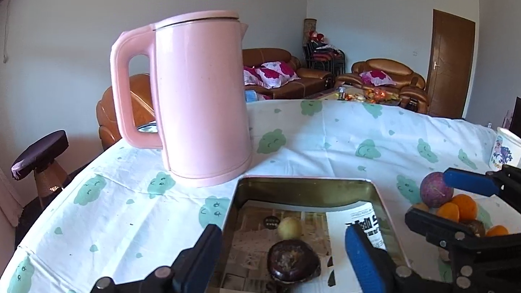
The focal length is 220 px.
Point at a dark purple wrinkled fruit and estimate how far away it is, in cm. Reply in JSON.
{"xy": [292, 262], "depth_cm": 16.4}
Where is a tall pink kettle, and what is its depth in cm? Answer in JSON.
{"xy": [193, 51], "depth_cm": 21.1}
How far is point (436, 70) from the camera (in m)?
3.047
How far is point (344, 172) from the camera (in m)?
0.327
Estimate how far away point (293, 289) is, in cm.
17.0
